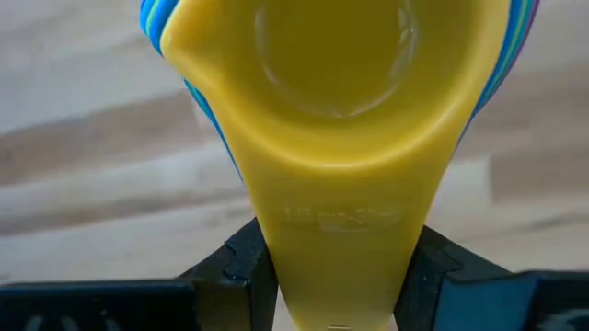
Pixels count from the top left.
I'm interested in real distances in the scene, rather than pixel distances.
What is the distance between the spot at pixel (x=536, y=143) and the spot at pixel (x=210, y=185), measured point to point? A rough figure will do. Tell me briefly.

Around 23 centimeters.

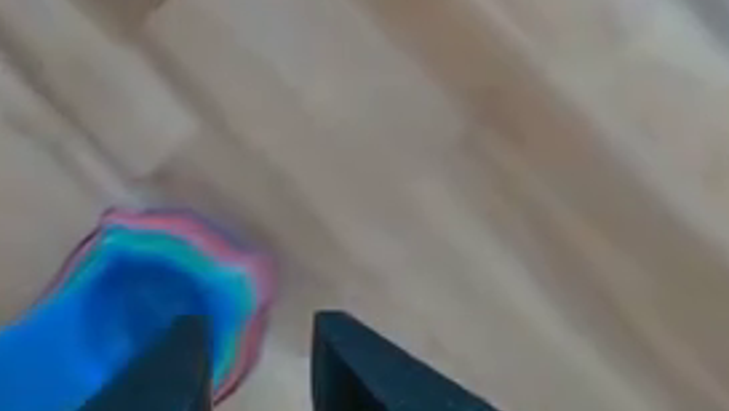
What is the distance between the spot at pixel (x=44, y=353) and the spot at pixel (x=220, y=132), measured point to point? A rough figure will do. Tell me briefly.

Around 13 centimeters.

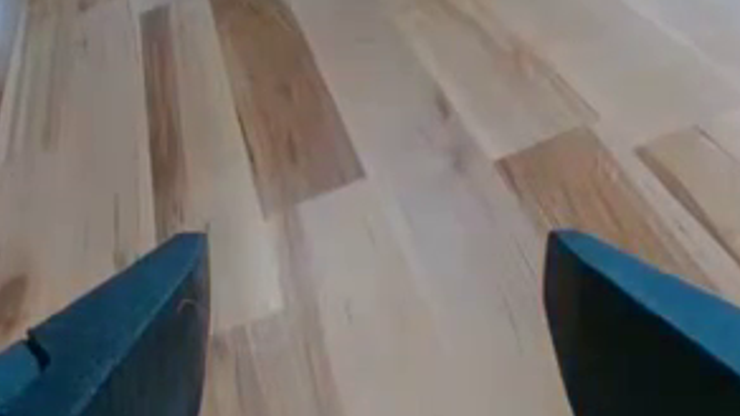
What is the distance between the spot at pixel (x=416, y=328) and the spot at pixel (x=371, y=244), measured point to point? A rough figure will do. Tell me briefly.

Around 4 centimeters.

